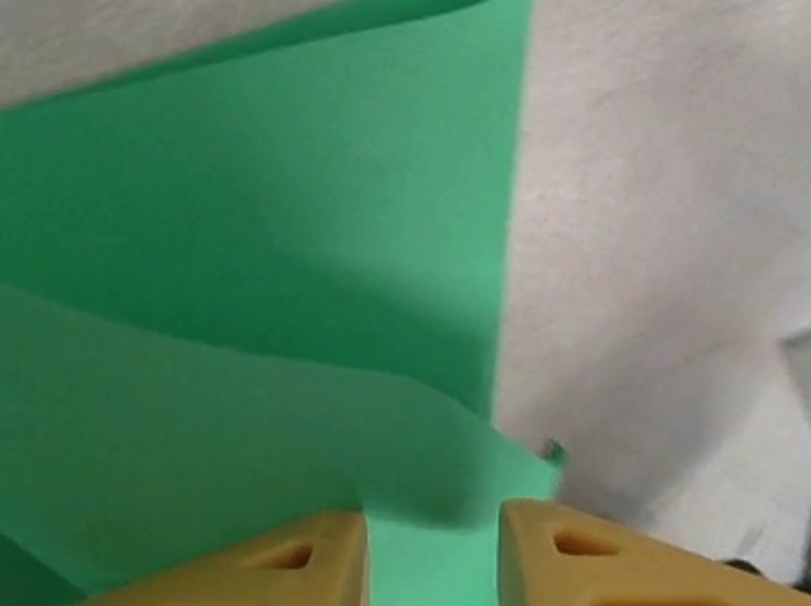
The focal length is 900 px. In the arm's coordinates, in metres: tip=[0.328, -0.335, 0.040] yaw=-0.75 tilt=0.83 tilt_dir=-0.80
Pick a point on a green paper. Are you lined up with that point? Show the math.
Green paper: at (155, 361)
Where the gripper would land if lowered straight down: (354, 489)
Error right in the image ≈ -0.019 m
Error up in the image ≈ 0.026 m
Image right, in the arm's axes = (cos(yaw), sin(yaw)) = (cos(-0.75), sin(-0.75)) = (0.732, -0.682)
Image up, in the arm's axes = (-sin(yaw), cos(yaw)) = (0.682, 0.732)
Move = error right × image right + error up × image up = -0.019 × (0.732, -0.682) + 0.026 × (0.682, 0.732) = (0.004, 0.032) m
Target = tip + move = (0.328, -0.335) + (0.004, 0.032) = (0.332, -0.303) m
Length of the move = √(0.004² + 0.032²) = 0.032 m
Lined up (within 0.02 m)? 0.032 ≥ 0.02, so no
